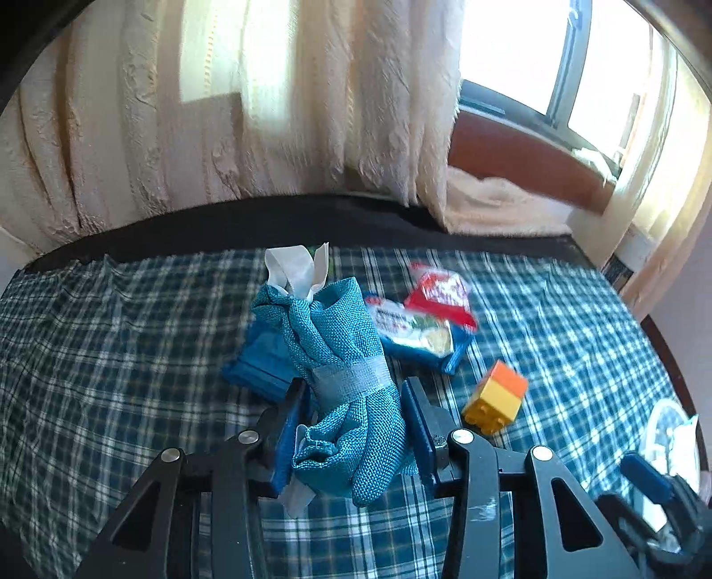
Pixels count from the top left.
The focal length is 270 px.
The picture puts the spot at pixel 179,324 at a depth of 0.206 m.
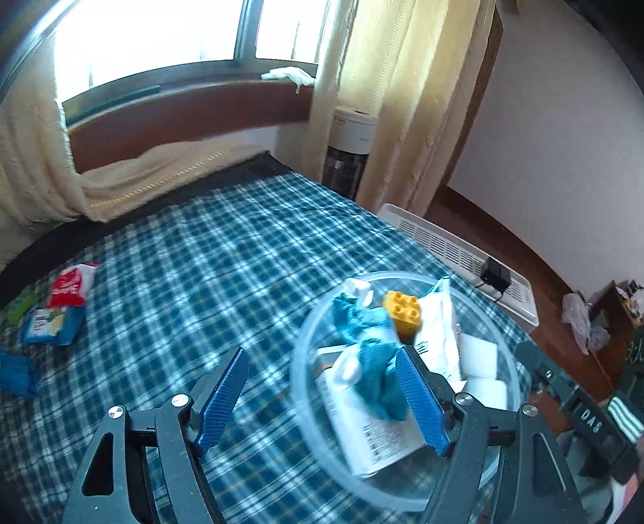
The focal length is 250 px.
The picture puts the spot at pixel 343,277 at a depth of 0.279 m.
